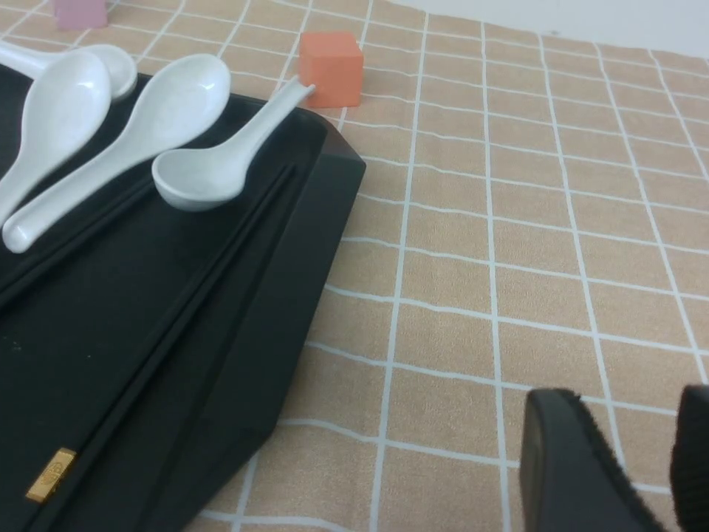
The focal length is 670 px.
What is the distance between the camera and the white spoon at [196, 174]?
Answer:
The white spoon at [196, 174] sits 13.9 inches from the camera.
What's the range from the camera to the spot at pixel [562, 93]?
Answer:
The spot at pixel [562, 93] lies at roughly 19.2 inches from the camera.
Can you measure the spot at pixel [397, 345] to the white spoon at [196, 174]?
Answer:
The direct distance between the spot at pixel [397, 345] and the white spoon at [196, 174] works out to 5.6 inches.
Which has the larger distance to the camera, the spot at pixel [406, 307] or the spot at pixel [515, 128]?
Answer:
Of the spot at pixel [406, 307] and the spot at pixel [515, 128], the more remote from the camera is the spot at pixel [515, 128].
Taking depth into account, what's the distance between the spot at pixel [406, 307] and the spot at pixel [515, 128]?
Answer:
A string stretched from the spot at pixel [406, 307] to the spot at pixel [515, 128] would measure 7.4 inches.
